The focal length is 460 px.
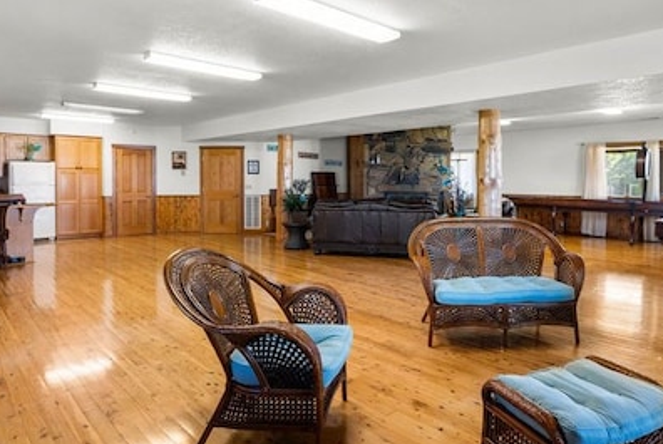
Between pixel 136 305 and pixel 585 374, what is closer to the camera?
pixel 585 374

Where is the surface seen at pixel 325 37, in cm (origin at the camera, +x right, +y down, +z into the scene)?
(-4, -162, 389)

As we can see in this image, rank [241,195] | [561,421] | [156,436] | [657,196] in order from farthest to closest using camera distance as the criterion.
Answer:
[241,195]
[657,196]
[156,436]
[561,421]

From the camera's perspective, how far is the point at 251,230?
11.1 metres

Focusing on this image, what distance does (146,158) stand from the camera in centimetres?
1095

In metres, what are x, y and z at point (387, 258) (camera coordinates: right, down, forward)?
(0.91, 0.54, 7.17)

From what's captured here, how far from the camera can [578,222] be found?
9659 mm

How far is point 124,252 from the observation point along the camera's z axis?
27.6 feet

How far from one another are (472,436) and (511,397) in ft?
1.99

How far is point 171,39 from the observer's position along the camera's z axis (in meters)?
4.07

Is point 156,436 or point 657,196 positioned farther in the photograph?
point 657,196

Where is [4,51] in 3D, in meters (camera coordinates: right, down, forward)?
(-3.04, -1.65, 4.62)

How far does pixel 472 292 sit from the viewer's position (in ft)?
10.7

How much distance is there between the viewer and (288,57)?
4.59m

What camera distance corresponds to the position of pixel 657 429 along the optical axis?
168 centimetres

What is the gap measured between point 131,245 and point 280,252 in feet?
9.88

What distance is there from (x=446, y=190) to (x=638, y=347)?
20.1ft

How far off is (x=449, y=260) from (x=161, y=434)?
231 centimetres

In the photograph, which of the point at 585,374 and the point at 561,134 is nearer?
the point at 585,374

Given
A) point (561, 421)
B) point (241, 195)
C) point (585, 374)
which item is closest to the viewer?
point (561, 421)

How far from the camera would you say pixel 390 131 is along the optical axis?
944 centimetres

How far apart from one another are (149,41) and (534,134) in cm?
889

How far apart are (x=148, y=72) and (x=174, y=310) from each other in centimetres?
273
